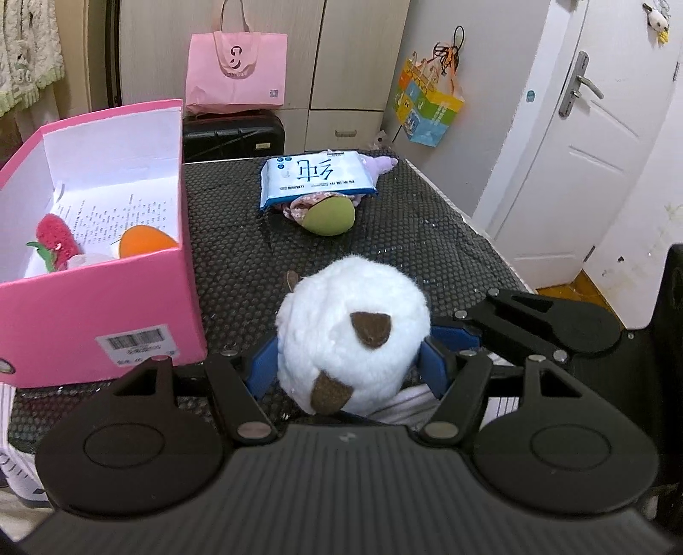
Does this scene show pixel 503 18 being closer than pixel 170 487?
No

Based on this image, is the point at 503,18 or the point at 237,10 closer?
the point at 503,18

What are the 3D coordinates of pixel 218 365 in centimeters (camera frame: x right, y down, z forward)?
(-4.1, 3.3, 9.5)

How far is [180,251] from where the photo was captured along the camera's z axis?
0.138 metres

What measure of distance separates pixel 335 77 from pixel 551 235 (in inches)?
40.80

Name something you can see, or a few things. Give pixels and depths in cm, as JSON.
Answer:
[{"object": "dark mat", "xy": [238, 239], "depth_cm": 31.3}, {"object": "black case", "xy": [232, 135], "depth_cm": 84.6}, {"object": "open pink box", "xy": [106, 299], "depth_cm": 13.1}, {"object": "purple plush", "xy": [382, 165], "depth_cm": 40.4}, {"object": "green plush", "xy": [330, 218], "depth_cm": 32.2}, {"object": "blue-white tissue pack", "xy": [317, 175], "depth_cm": 35.0}]

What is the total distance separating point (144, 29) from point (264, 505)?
1.149 meters

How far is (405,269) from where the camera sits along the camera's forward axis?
32.4 cm

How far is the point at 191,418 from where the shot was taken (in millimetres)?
61

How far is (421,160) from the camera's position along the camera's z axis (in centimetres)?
109.2

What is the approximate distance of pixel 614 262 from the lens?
1.188 meters

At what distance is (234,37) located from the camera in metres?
0.752

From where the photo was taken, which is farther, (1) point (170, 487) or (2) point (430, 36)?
(2) point (430, 36)

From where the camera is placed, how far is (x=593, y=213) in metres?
1.050

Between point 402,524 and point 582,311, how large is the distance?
16.2 centimetres

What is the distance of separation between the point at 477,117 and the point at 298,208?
735 millimetres

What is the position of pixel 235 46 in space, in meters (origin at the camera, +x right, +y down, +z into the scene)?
(-0.333, -0.666, 0.765)

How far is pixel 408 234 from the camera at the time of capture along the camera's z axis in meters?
0.367
